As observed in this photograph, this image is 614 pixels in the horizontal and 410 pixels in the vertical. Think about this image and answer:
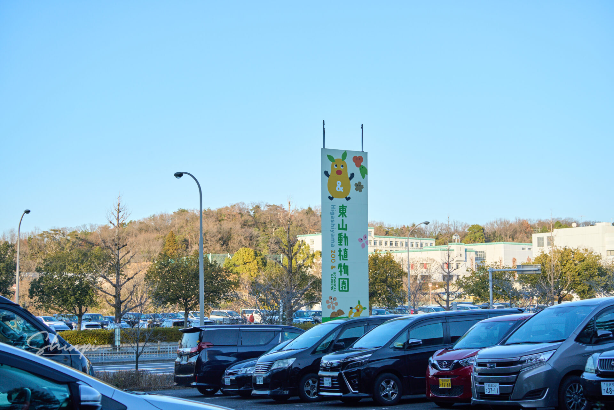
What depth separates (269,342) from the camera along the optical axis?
51.6 feet

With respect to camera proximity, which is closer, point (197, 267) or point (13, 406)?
point (13, 406)

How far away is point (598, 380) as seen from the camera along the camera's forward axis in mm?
7020

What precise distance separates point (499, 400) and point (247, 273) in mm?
55901

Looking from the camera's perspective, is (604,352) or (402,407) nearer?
(604,352)

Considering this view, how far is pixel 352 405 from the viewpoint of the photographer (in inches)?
460

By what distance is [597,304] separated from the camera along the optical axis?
8.94 m

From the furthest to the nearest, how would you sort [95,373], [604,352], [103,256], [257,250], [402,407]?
[257,250] → [103,256] → [95,373] → [402,407] → [604,352]

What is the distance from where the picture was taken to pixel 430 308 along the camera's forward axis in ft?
171

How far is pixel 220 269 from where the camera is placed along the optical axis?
40.8 m

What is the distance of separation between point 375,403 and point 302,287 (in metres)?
27.2

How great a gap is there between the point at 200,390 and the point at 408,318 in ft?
20.9

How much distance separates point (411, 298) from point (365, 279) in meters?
25.2

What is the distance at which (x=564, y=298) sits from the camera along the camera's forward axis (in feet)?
189

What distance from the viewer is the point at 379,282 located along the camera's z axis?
51406 mm

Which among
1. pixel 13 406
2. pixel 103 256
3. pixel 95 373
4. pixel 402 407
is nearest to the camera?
pixel 13 406

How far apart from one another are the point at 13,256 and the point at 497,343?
46.5 metres

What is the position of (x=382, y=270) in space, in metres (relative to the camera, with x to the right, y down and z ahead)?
(6.91, 5.95, 51.72)

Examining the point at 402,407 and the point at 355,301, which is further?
the point at 355,301

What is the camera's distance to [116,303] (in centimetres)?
3131

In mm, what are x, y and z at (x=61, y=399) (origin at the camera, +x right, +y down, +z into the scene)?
(-1423, 1130, 3299)

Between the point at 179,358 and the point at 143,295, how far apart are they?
14.7 metres

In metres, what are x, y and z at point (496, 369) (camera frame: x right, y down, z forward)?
(2.95, 2.56, 8.86)
